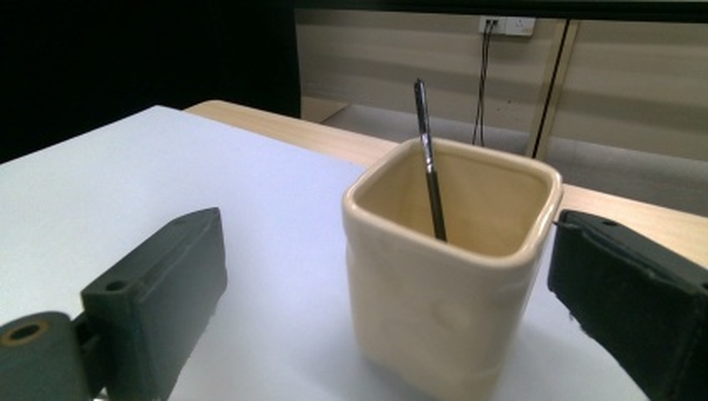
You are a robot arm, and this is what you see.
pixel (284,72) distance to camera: 133.3 cm
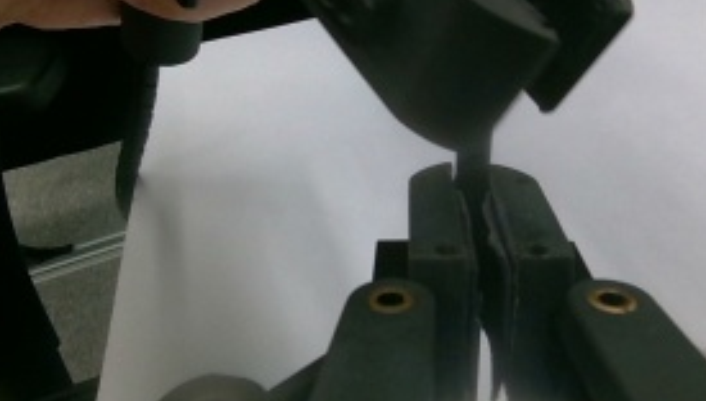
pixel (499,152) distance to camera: 28.1 cm
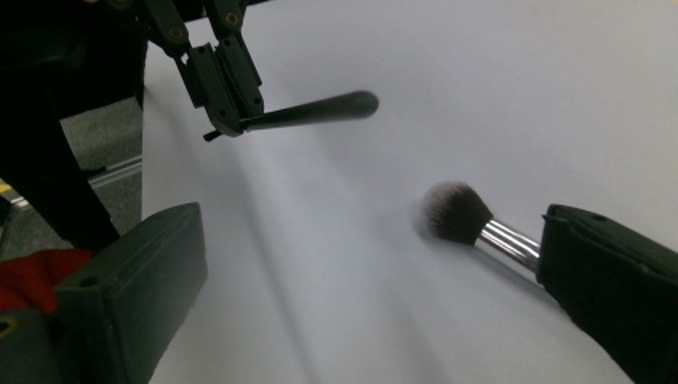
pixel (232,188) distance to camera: 24.9 cm
